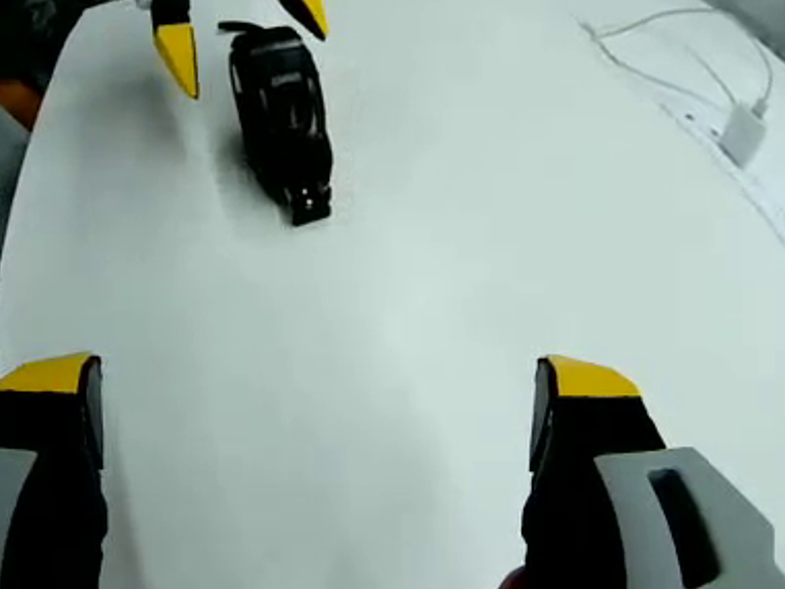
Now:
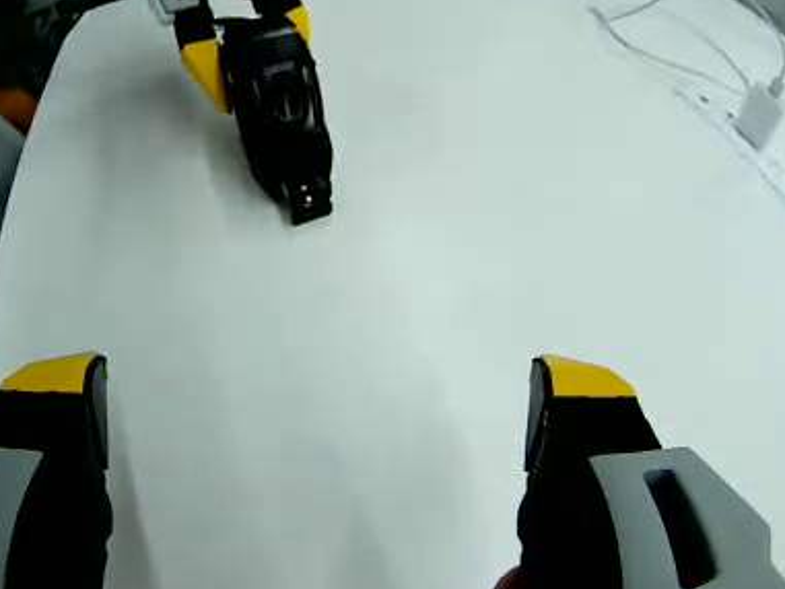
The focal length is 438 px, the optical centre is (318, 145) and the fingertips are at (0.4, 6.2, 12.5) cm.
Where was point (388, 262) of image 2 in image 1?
[382, 266]
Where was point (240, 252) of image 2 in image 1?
[238, 254]
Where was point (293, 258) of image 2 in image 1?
[291, 261]
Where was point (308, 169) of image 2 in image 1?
[310, 174]
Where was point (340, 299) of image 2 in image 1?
[337, 300]
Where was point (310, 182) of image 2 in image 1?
[310, 186]
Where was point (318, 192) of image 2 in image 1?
[318, 195]
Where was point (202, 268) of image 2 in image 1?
[206, 268]
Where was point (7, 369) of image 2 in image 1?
[3, 369]
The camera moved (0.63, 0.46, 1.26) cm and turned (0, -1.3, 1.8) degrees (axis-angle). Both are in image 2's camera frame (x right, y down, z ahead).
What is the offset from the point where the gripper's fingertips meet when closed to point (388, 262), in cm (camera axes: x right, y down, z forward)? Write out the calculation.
In image 1: (382, 266)
Lens distortion: small
Corrected for the turn = (382, 266) rotated by (0, 1.3, -1.8) degrees = (396, 264)
Disparity in x = 396 - 388 = 8 px, too small to triangulate
Estimated depth: about 21.0 cm
Right of the camera: about 3.5 cm
Down from the camera: about 5.8 cm
From the fingertips = (right, down, depth) - fingertips = (3.5, 5.8, 21.0) - (0.4, 6.2, 12.5) = (3.1, -0.4, 8.5) cm
Is that point where the fingertips would close? no
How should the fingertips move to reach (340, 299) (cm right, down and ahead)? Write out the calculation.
In image 1: (337, 300)
Lens distortion: too large to triangulate
Estimated depth: about 19.7 cm
Right of the camera: about 1.1 cm
Down from the camera: about 7.3 cm
From the fingertips = (right, down, depth) - fingertips = (1.1, 7.3, 19.7) - (0.4, 6.2, 12.5) = (0.7, 1.1, 7.2) cm
Is that point where the fingertips would close? no
